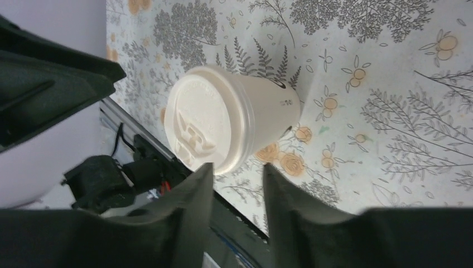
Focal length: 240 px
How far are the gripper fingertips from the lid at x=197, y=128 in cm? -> approx 5.8 cm
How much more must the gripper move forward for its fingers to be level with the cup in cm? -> 3.7 cm.
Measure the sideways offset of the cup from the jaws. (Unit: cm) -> That's 0.4 cm left.
